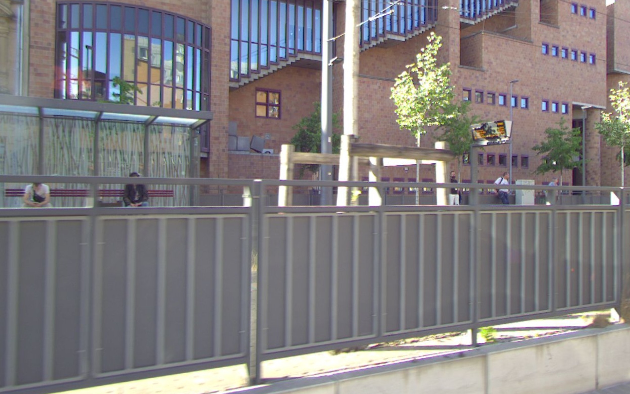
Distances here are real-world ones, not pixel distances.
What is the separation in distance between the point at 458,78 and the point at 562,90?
1138 centimetres

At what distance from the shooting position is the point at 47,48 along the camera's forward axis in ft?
77.8

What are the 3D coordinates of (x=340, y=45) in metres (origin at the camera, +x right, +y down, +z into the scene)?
(0.18, -1.04, 3.51)

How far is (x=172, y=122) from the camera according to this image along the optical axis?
13676 mm

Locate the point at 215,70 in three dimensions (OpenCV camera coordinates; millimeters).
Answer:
(-5411, -6644, 27234)

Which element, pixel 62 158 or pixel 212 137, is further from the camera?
pixel 212 137

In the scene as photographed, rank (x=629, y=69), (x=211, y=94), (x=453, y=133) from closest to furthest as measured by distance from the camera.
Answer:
(x=211, y=94)
(x=453, y=133)
(x=629, y=69)

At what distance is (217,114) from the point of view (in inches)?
1076

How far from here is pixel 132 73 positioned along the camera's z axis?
78.9 feet

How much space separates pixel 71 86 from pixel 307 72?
47.0 feet

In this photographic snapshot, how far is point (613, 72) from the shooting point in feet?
163

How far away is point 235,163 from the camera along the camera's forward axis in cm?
2889

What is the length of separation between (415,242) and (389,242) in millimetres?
196

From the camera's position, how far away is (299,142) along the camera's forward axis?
1032 inches

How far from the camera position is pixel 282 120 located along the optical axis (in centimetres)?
3293

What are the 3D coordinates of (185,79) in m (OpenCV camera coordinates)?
(-7.20, -6.30, 27.86)

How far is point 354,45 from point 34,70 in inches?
961

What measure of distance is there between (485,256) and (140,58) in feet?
96.7

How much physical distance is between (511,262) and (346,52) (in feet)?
5.81

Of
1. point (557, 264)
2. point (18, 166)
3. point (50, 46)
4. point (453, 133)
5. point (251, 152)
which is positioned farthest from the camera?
point (453, 133)

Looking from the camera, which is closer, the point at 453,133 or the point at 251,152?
the point at 251,152

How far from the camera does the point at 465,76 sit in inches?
1394

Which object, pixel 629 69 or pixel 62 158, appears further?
pixel 629 69
